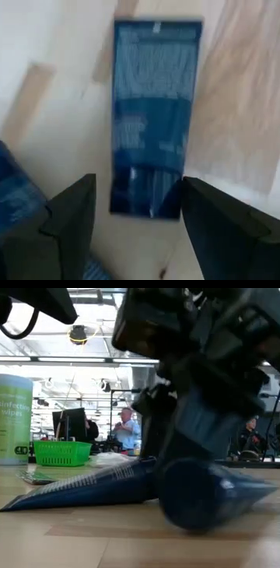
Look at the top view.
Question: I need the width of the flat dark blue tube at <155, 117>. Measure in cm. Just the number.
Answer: 3

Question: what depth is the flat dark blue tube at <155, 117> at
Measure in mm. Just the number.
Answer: 102

